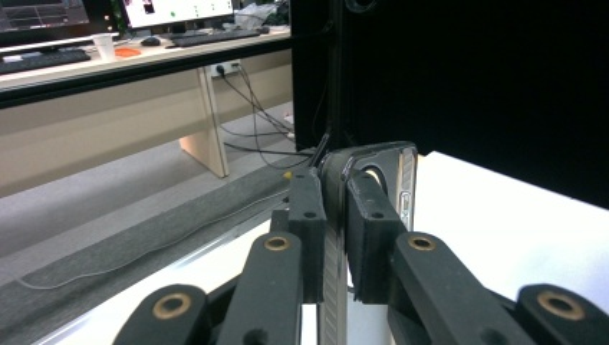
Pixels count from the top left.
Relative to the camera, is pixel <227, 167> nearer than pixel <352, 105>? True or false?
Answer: False.
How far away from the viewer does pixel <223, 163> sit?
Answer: About 1.8 m.
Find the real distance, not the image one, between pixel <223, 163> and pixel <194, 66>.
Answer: About 0.9 m.
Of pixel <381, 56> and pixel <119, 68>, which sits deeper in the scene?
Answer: Pixel <381, 56>.
